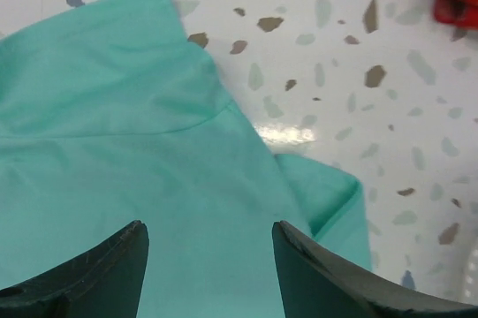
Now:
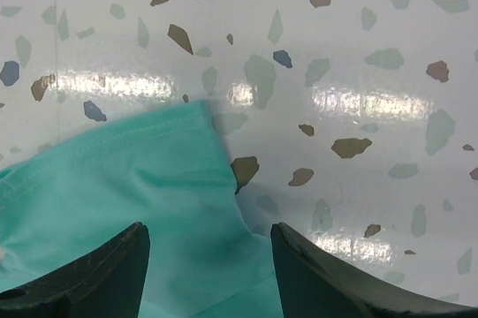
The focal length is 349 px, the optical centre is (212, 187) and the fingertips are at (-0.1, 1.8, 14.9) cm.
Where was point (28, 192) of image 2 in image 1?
[15, 62]
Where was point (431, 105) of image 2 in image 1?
out of view
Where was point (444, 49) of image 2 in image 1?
out of view
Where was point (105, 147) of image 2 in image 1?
[85, 25]
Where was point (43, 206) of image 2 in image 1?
[26, 77]
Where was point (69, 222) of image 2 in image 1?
[50, 90]
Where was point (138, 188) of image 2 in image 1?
[115, 61]
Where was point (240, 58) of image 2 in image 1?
out of view
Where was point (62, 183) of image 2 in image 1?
[45, 56]
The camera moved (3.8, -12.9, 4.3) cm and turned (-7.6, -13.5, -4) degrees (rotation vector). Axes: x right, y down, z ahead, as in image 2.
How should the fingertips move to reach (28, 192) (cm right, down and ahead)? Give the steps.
Same point in image 1: (15, 62)
Lens distortion: small
With the camera's turn undone = (15, 62) rotated by (7.6, 13.5, 4) degrees = (115, 11)
Shift in y = 11 - 192 = -181 px
Pixels from centre = 11 - 187 = -176 px
Depth = (focal length * move down - pixels from centre * move ahead) / shift = (349 * (-12.9) - (-176) * 4.3) / (-181) = (-4502.1 - (-756.8)) / (-181) = -3745.3 / (-181) = 20.7 cm
Right of the camera = (x - centre x) * depth / focal length = (28 - 212) * 20.7 / 349 = -10.9 cm
Down from the camera = (y - centre y) * depth / focal length = (192 - 187) * 20.7 / 349 = 0.3 cm
From the fingertips = (right, down, depth) - fingertips = (-10.9, 0.3, 20.7) - (-0.1, 1.8, 14.9) = (-10.8, -1.5, 5.8) cm
Between the fingers? no
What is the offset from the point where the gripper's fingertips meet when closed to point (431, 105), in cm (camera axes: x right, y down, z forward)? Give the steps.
Same point in image 1: out of view, so can't triangulate
Depth: about 16.8 cm
Right of the camera: about 10.7 cm
Down from the camera: about -4.0 cm
From the fingertips = (right, down, depth) - fingertips = (10.7, -4.0, 16.8) - (-0.1, 1.8, 14.9) = (10.8, -5.8, 1.9) cm
Between the fingers? no
